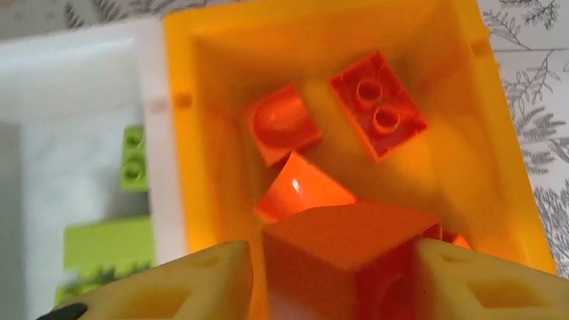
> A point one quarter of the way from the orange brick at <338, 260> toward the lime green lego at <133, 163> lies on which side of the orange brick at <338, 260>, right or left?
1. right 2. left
2
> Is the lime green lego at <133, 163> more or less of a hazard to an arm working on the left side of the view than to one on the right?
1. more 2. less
1
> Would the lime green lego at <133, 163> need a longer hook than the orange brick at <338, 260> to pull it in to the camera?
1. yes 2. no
1
